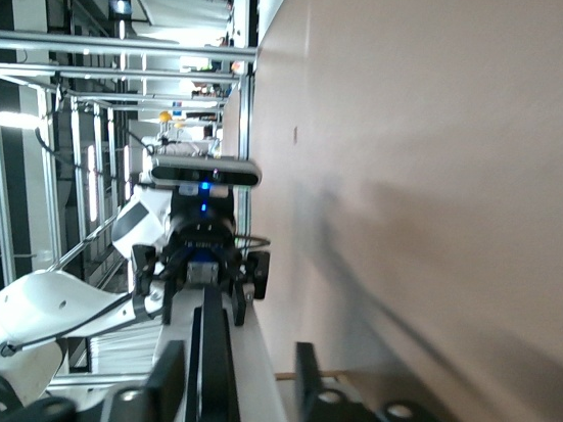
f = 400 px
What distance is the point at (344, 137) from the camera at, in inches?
~17.5 in
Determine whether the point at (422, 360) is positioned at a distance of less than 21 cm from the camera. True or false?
false
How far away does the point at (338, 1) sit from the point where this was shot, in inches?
~18.4 in
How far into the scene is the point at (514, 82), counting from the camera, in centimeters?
~20.0 cm
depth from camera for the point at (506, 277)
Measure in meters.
~0.203 m
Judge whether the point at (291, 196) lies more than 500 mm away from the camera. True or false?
true
